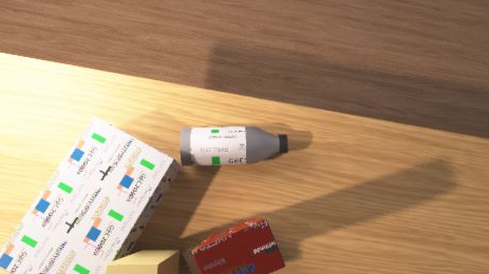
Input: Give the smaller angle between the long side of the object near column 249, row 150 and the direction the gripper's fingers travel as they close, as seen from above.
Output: around 3°
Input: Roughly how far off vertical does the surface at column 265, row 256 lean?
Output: around 90°
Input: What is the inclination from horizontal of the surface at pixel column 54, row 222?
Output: around 0°
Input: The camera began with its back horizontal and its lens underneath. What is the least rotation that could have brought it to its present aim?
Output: around 12°
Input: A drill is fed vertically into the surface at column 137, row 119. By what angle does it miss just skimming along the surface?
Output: around 90°
